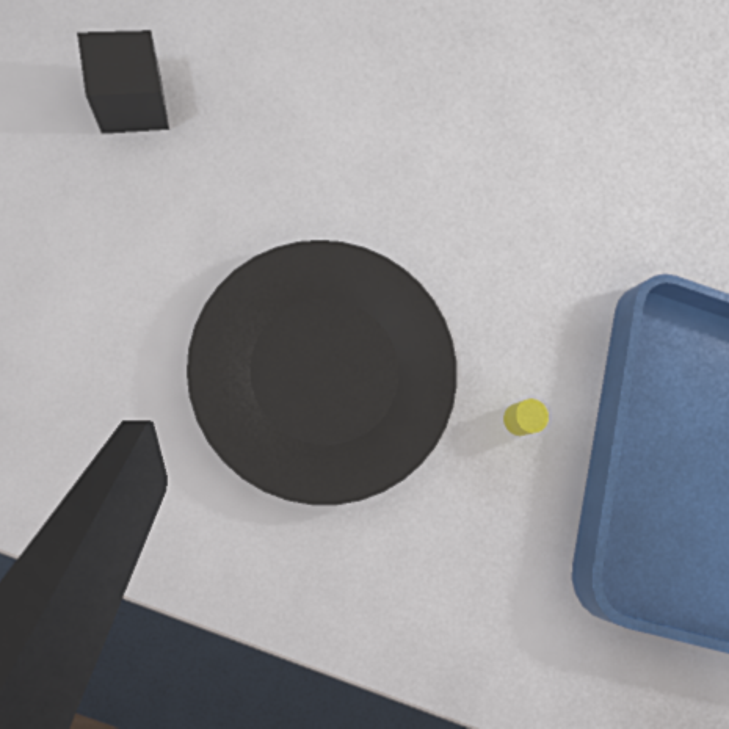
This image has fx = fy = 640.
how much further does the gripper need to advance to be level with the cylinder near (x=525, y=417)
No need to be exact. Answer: Approximately 10 inches.
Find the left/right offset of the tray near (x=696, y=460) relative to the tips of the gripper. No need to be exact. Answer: Right: 8 inches.
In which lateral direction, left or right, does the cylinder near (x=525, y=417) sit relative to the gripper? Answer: Right.
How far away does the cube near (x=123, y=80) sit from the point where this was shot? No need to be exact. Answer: Approximately 15 inches.
